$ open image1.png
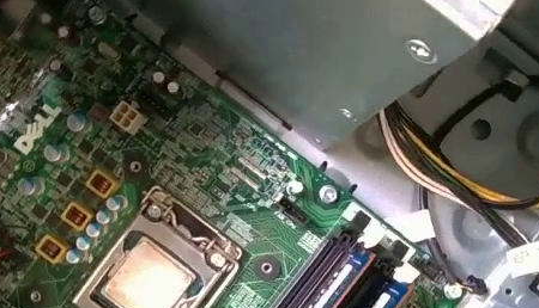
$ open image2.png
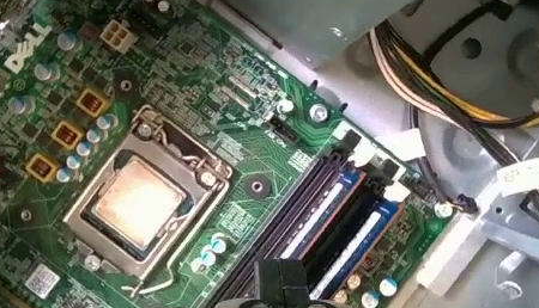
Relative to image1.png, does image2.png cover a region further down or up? down
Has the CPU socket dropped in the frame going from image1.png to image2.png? no
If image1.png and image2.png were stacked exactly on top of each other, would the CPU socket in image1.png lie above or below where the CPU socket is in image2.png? below
